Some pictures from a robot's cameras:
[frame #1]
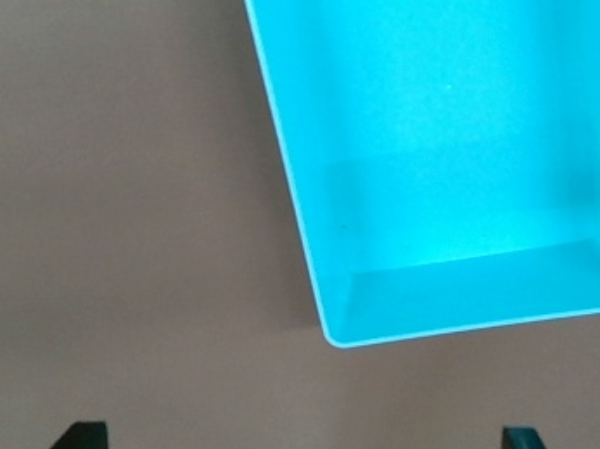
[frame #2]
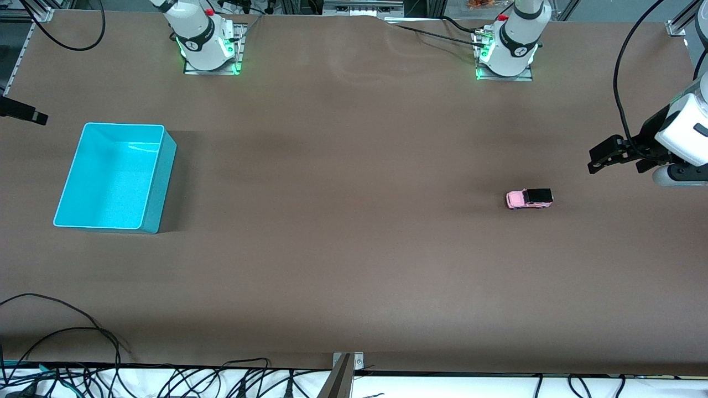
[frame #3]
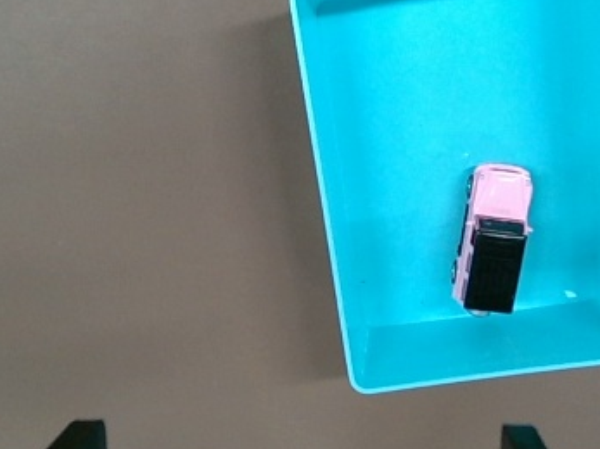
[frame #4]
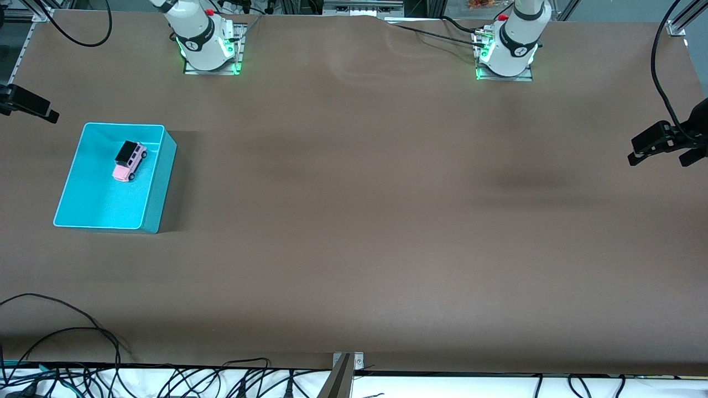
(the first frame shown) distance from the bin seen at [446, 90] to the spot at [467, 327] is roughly 19 cm
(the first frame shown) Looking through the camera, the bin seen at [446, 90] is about 52 cm away.
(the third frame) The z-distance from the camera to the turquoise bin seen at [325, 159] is 51 cm.
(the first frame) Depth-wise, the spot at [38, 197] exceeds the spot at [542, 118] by 8 cm.
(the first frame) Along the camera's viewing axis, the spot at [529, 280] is 51 cm out.
